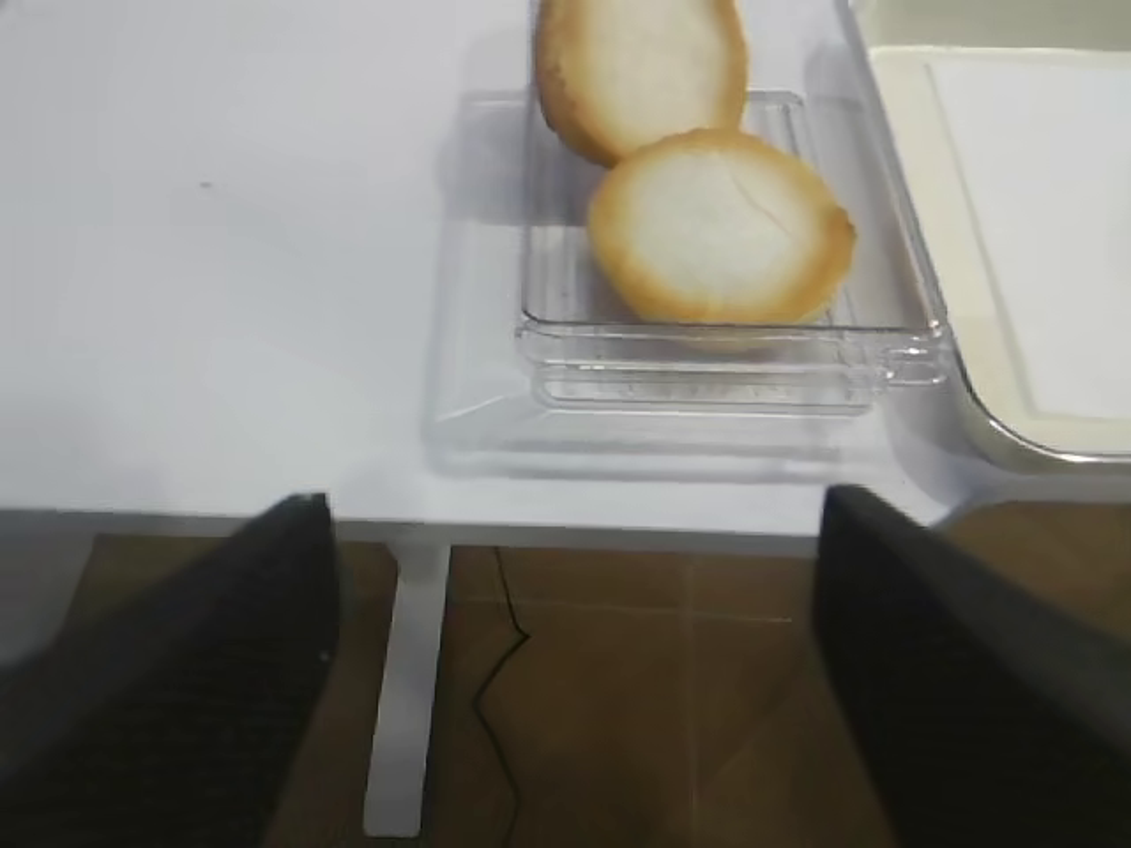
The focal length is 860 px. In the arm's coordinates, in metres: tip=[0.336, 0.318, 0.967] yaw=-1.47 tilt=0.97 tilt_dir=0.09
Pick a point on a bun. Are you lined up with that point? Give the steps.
Bun: pixel (633, 71)
Where the gripper would land if it went straight down: (559, 777)
Offset right in the picture ≈ 0.030 m
Offset up in the picture ≈ 0.245 m
Picture right, in the arm's axes = (cos(yaw), sin(yaw)) = (cos(-1.47), sin(-1.47)) = (0.101, -0.995)
Picture up, in the arm's axes = (-sin(yaw), cos(yaw)) = (0.995, 0.101)
Move = offset right · picture right + offset up · picture up = 0.030 · (0.101, -0.995) + 0.245 · (0.995, 0.101) = (0.247, -0.005) m
Target = tip + move = (0.336, 0.318) + (0.247, -0.005) = (0.583, 0.313) m
Distance to move = √(0.247² + (-0.005)²) = 0.247 m
Lined up (within 0.02 m)? 0.247 ≥ 0.02, so no
